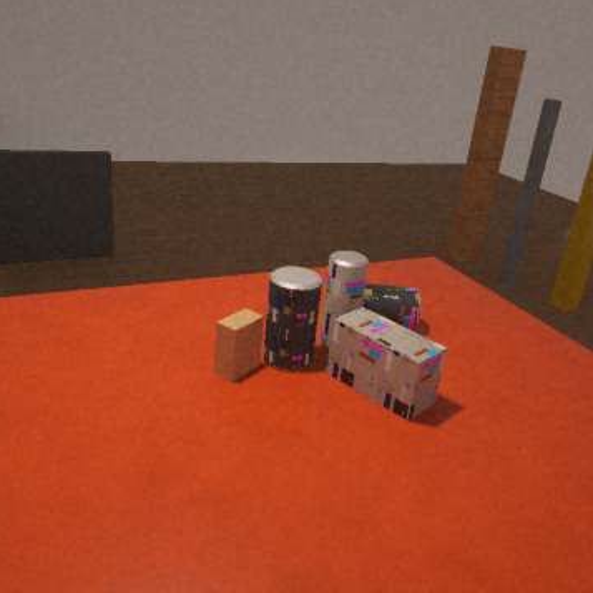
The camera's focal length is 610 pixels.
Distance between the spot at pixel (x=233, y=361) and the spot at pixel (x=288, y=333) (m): 0.076 metres
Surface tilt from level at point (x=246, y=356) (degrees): 90 deg
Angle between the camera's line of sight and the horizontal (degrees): 25 deg
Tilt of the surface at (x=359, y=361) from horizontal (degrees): 90 deg
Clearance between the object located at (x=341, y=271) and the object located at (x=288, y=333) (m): 0.028 metres
